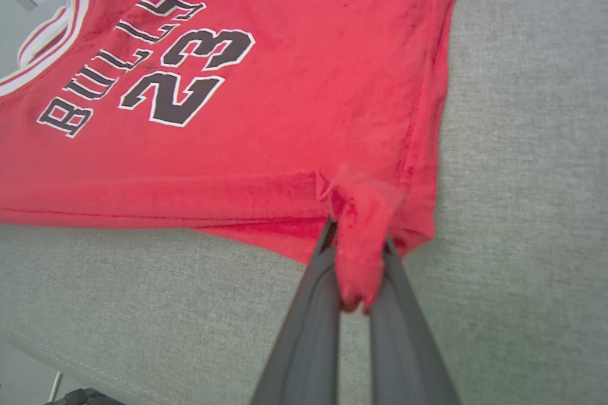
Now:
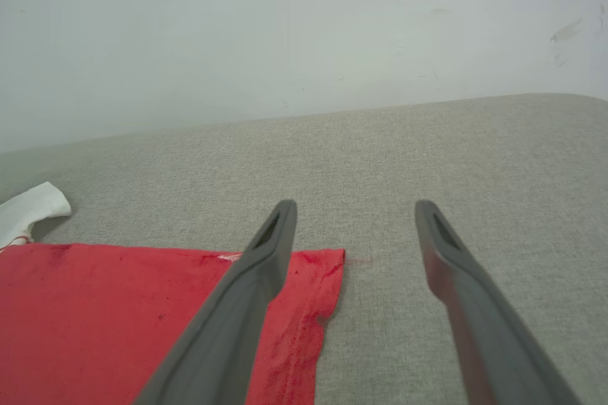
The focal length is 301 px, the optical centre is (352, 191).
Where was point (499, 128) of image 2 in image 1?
out of view
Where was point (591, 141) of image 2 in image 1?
out of view
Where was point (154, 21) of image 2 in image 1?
out of view
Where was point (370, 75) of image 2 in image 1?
out of view
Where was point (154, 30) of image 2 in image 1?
out of view
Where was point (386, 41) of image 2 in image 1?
out of view
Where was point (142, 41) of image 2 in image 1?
out of view
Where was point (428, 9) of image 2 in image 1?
out of view
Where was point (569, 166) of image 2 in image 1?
out of view
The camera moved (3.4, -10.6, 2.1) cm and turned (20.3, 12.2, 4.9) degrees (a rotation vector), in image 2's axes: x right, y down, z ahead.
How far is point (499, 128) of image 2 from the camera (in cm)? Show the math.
In image 1: out of view, so can't triangulate
Depth ~ 31.2 cm
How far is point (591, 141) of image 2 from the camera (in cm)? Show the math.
In image 1: out of view, so can't triangulate
Depth ~ 28.4 cm
